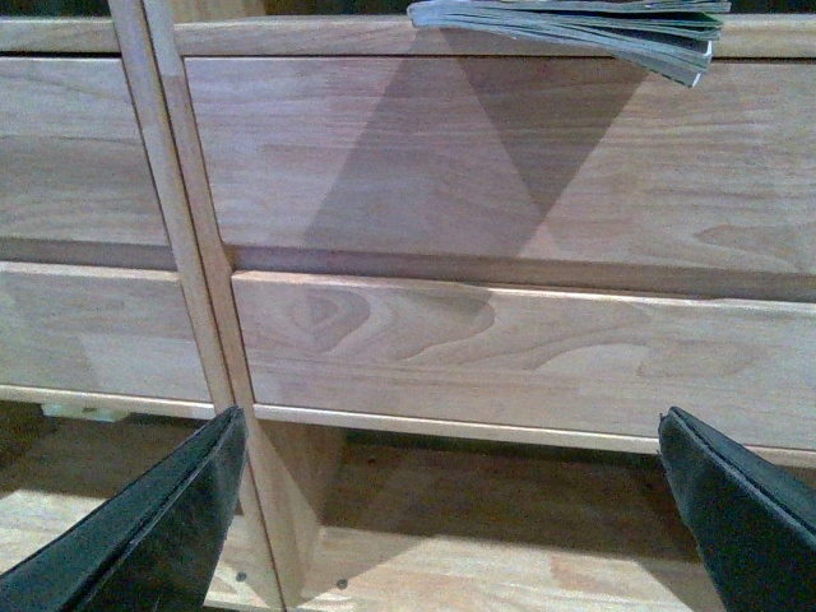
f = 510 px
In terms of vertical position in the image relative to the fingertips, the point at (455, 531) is further down.
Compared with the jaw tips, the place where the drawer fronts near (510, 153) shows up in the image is higher.
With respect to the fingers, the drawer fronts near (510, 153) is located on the right.
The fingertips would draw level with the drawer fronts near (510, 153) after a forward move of 0.253 m.
